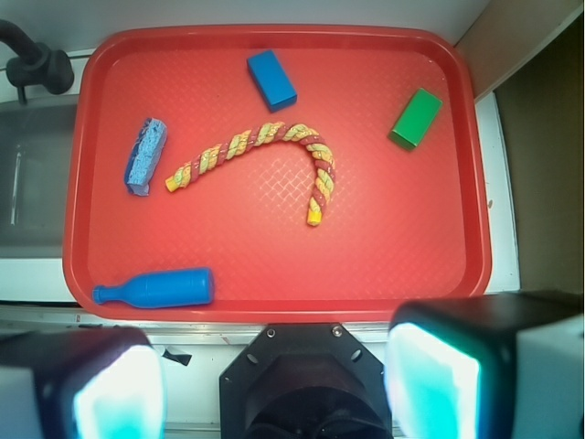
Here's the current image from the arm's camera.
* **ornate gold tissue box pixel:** not in the image
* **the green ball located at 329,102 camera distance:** no green ball in view
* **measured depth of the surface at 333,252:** 286 mm
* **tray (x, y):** 275,293
